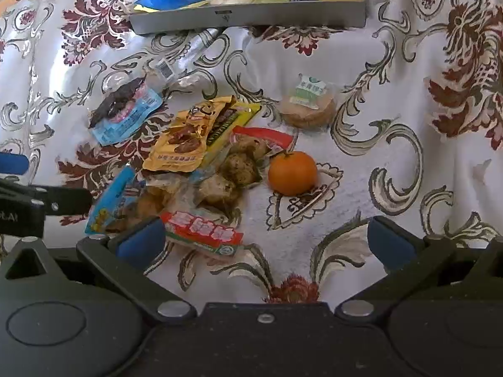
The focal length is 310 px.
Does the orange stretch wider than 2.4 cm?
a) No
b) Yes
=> b
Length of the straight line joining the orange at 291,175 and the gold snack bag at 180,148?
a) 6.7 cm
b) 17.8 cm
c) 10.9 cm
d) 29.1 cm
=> c
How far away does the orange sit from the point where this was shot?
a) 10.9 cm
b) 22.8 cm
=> b
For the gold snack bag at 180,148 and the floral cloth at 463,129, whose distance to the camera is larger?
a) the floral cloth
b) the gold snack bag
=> b
